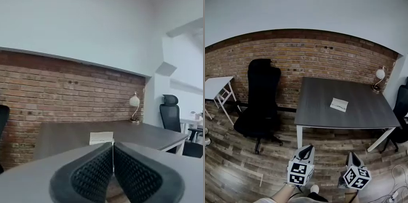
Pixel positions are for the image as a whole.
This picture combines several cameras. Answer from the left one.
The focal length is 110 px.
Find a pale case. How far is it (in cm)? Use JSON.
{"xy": [99, 139], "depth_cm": 72.2}
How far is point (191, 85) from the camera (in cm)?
239.7
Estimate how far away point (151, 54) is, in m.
1.622
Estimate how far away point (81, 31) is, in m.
1.070
